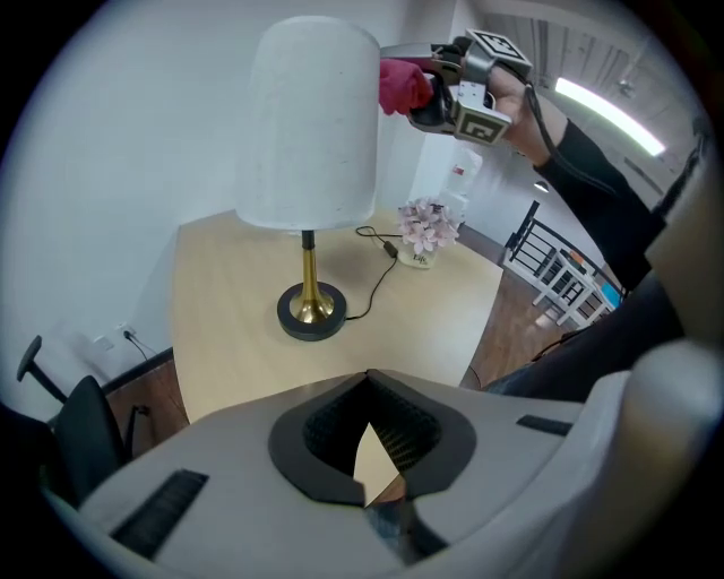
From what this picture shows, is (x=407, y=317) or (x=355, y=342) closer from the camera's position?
(x=355, y=342)

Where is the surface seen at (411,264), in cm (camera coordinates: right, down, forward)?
(14.4, -6.5, 50.4)

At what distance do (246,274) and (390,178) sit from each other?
121.5 cm

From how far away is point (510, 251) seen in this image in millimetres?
2841

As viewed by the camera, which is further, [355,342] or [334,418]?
[355,342]

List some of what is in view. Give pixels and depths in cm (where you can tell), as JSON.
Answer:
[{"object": "bench", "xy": [225, 338], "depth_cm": 25.2}, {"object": "lamp", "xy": [308, 123]}]

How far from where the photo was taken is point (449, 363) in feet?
0.966

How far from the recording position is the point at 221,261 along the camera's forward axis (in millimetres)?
390

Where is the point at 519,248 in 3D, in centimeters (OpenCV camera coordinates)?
(270.9, -64.9, 231.0)

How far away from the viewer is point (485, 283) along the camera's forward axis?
0.531 metres

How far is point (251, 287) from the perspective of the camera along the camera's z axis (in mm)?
350

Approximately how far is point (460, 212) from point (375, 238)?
1.397 metres

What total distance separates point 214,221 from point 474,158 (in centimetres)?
200.6

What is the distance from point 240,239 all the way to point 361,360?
53.3 centimetres

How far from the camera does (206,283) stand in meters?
0.328

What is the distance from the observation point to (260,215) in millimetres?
122

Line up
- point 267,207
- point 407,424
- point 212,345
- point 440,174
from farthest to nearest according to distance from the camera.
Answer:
point 440,174, point 212,345, point 267,207, point 407,424

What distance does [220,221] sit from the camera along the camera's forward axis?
0.556 m
